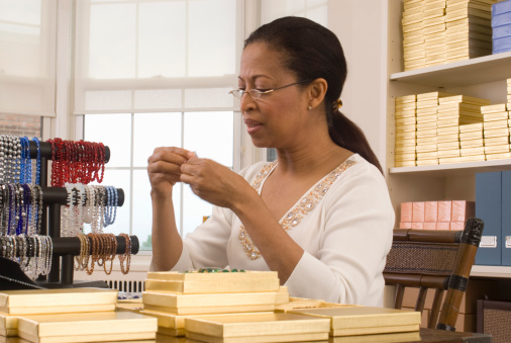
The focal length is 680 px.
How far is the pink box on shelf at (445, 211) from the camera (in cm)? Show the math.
Endpoints: (444, 200), (444, 222)
Physical size ≈ 8.5 cm
Size in pixels = 222 - 200 = 22 px
Depth = focal length · physical size / size in pixels = 680 · 8.5 / 22 = 262.7 cm
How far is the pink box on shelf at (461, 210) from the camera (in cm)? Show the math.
Endpoints: (451, 211), (474, 211)
Physical size ≈ 9.1 cm
Size in pixels = 474 - 451 = 23 px
Depth = focal length · physical size / size in pixels = 680 · 9.1 / 23 = 269.0 cm
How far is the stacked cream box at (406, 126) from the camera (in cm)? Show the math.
Endpoints: (405, 95), (405, 166)
Physical size ≈ 29.4 cm
Size in pixels = 166 - 95 = 71 px
Depth = focal length · physical size / size in pixels = 680 · 29.4 / 71 = 281.6 cm
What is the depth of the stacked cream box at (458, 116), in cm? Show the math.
Endpoints: (462, 95), (462, 161)
Physical size ≈ 26.3 cm
Size in pixels = 161 - 95 = 66 px
Depth = focal length · physical size / size in pixels = 680 · 26.3 / 66 = 271.0 cm
